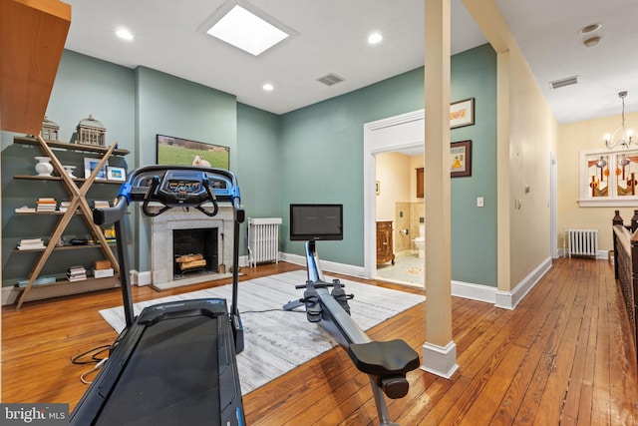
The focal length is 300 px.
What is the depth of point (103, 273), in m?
3.712
